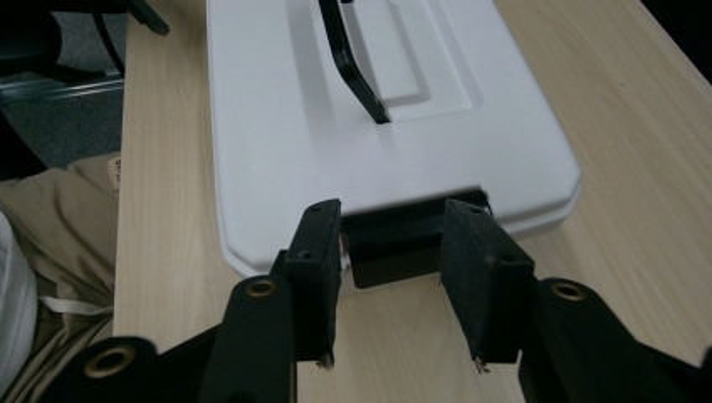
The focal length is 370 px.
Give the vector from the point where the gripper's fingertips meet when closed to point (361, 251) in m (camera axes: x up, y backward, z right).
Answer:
(-0.016, -0.051, -0.006)

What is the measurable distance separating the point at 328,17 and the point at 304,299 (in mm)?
137

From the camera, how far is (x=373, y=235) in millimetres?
164

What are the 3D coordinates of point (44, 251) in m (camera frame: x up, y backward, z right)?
(-0.055, -0.399, -0.342)

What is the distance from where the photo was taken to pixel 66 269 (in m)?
0.403

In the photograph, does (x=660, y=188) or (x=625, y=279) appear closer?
(x=625, y=279)

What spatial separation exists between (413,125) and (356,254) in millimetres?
73

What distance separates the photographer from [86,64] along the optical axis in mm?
1256

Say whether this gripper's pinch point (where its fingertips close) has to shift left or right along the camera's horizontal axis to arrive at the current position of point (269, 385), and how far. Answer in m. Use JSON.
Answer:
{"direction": "left", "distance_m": 0.020}

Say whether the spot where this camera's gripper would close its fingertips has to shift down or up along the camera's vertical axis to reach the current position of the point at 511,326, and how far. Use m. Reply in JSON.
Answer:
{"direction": "down", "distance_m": 0.019}

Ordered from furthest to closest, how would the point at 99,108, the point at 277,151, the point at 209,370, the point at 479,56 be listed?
the point at 99,108 → the point at 479,56 → the point at 277,151 → the point at 209,370

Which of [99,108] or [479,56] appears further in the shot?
[99,108]

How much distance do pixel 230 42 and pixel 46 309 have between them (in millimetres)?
368

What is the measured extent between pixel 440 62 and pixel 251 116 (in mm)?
113

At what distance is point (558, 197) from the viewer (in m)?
0.170

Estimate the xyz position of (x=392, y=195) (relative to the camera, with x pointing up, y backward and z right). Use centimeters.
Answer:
(0.3, -17.1, 1.7)

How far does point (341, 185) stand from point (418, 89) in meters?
0.073

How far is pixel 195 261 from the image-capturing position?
0.309 meters

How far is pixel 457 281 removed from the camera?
0.089 metres

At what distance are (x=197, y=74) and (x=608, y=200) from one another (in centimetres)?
43.0

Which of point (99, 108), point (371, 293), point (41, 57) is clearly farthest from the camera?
point (99, 108)

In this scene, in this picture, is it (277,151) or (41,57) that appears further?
(41,57)

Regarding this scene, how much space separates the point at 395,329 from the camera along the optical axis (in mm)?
284

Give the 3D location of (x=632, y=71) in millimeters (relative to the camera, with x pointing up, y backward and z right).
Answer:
(141, -391, 299)

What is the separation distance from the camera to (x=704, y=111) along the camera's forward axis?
14.52 inches

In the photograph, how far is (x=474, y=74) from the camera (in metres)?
0.202

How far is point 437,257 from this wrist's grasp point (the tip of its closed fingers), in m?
0.069
